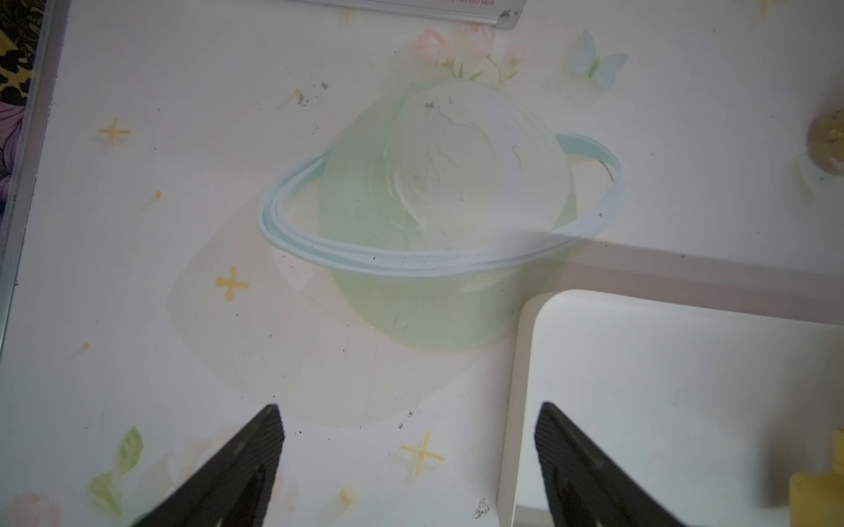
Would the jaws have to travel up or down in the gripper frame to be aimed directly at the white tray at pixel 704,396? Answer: It's down in the gripper's frame.
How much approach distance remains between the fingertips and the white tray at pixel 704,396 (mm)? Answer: The white tray at pixel 704,396 is 94 mm ahead.
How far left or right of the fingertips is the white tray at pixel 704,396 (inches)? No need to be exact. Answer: About 9 in to the right, I think.
